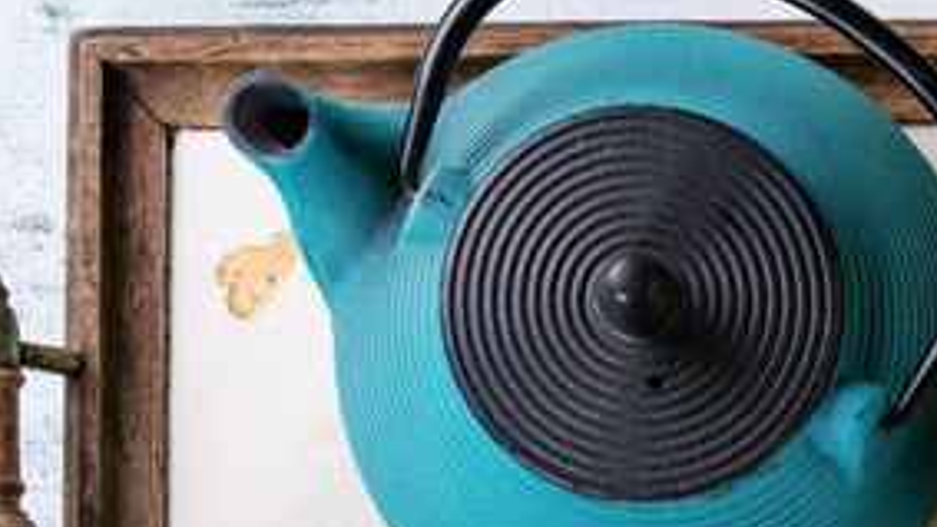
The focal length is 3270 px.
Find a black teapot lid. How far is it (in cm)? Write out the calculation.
Position in the image: (640, 303)
Opposite edges: (445, 276), (839, 329)
Size in pixels = sqrt((839 - 445)**2 + (329 - 276)**2) = 398 px
True size ~ 8.1 cm
Distance from the camera = focal length * true size / size in pixels = 3270 * 8.1 / 398 = 66.6 cm
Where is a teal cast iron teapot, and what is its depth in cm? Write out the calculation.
Position in the image: (647, 316)
Opposite edges: (243, 77), (932, 508)
Size in pixels = sqrt((932 - 243)**2 + (508 - 77)**2) = 813 px
True size ~ 16.9 cm
Distance from the camera = focal length * true size / size in pixels = 3270 * 16.9 / 813 = 68.0 cm
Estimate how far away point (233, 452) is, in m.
0.764
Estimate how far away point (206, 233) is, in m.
0.764
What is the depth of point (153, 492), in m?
0.760
